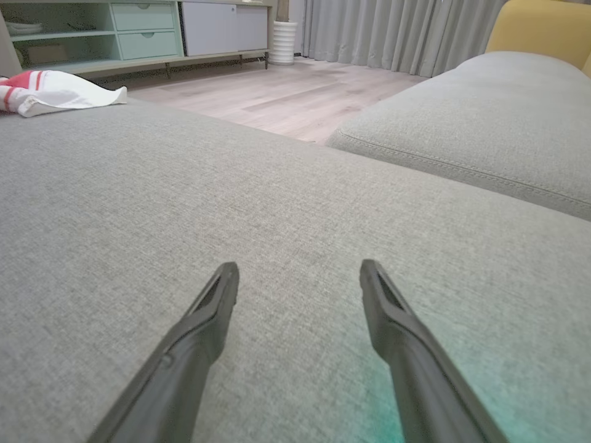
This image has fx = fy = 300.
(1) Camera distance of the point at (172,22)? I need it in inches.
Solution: approximately 79.0 in
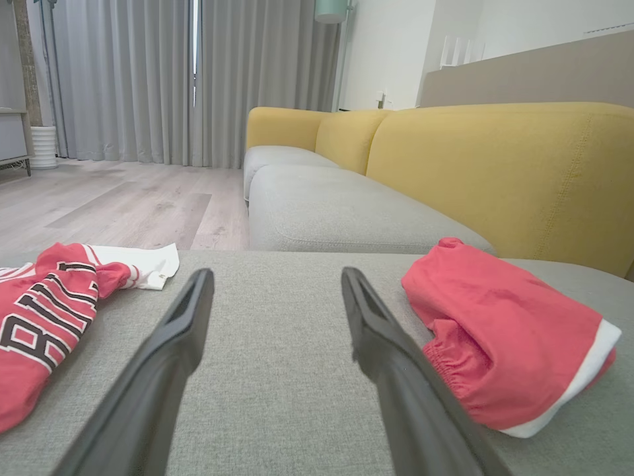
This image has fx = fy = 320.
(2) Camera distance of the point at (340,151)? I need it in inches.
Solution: approximately 85.5 in
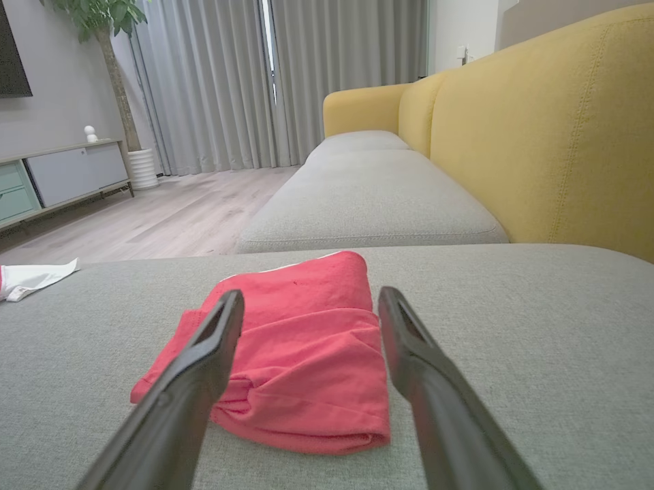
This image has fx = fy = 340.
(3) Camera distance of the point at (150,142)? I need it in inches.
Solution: approximately 146.4 in
